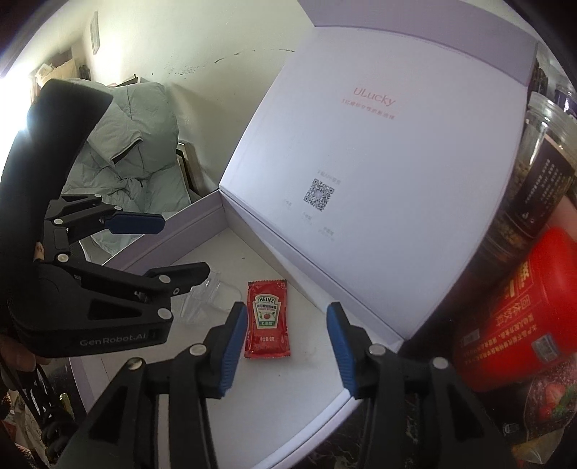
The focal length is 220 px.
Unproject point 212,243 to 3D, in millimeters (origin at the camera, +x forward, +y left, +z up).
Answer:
(249, 86, 8)

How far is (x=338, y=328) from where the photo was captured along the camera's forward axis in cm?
9.4

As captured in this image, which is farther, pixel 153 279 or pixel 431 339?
pixel 431 339

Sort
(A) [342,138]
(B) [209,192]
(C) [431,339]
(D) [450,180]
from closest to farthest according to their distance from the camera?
1. (D) [450,180]
2. (A) [342,138]
3. (C) [431,339]
4. (B) [209,192]

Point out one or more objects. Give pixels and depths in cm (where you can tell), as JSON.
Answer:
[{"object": "open white box", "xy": [201, 213], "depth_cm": 22.5}, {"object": "red tin", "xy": [519, 325]}, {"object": "red Heinz ketchup packet", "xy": [266, 319], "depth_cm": 18.7}, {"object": "dark jar", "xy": [530, 180]}]

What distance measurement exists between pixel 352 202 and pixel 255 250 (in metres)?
0.128

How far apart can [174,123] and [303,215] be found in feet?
2.133

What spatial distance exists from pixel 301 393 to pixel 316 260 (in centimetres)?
11.0

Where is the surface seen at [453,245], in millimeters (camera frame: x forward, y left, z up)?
(106, -100, 3)

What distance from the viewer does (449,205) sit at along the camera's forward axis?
0.348 feet

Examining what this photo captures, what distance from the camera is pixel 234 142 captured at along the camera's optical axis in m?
0.514

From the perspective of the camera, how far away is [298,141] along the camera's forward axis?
166 mm

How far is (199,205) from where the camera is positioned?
218 millimetres

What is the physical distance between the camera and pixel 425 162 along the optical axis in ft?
0.370

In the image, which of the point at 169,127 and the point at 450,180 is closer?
the point at 450,180

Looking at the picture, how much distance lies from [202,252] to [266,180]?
0.114m

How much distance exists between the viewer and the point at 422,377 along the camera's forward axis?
6.3 centimetres

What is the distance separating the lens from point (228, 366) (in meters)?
0.076
